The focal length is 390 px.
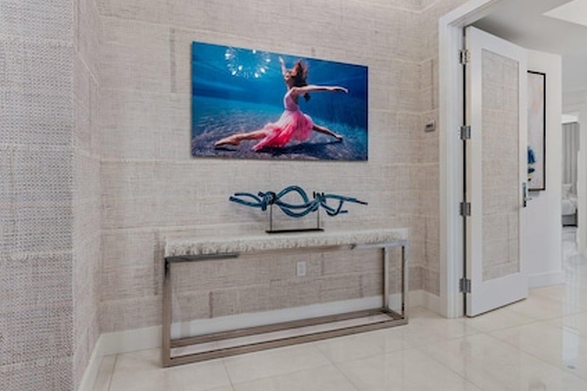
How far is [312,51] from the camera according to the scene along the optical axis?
2.99 metres

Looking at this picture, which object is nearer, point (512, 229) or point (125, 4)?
point (125, 4)

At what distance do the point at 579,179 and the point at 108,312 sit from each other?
6.24m

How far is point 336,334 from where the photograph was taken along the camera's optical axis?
2.80 meters

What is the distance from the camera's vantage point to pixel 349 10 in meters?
3.08

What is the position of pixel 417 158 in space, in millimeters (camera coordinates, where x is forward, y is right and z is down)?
(3372, 1120, -333)

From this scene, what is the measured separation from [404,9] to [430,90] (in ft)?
2.58

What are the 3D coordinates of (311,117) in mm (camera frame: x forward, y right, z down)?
(2983, 152, -616)

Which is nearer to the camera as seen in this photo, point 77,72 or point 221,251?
point 77,72

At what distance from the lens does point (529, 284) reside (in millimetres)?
3855

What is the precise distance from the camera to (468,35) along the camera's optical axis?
2.97 m

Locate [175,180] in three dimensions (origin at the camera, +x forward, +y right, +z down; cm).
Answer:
(271, -79, -10)

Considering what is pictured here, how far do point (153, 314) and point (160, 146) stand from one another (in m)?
1.13

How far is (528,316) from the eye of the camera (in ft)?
10.1

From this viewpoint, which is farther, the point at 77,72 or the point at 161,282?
the point at 161,282

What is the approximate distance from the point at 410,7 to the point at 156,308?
3192 mm

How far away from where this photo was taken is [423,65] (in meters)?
3.29

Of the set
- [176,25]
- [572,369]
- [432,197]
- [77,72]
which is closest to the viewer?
[77,72]

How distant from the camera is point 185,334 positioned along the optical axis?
2767mm

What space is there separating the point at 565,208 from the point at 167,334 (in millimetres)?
8479

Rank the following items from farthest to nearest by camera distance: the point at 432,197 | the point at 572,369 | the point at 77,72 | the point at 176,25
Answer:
1. the point at 432,197
2. the point at 176,25
3. the point at 572,369
4. the point at 77,72

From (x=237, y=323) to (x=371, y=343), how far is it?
0.96m

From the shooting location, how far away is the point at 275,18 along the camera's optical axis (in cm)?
288
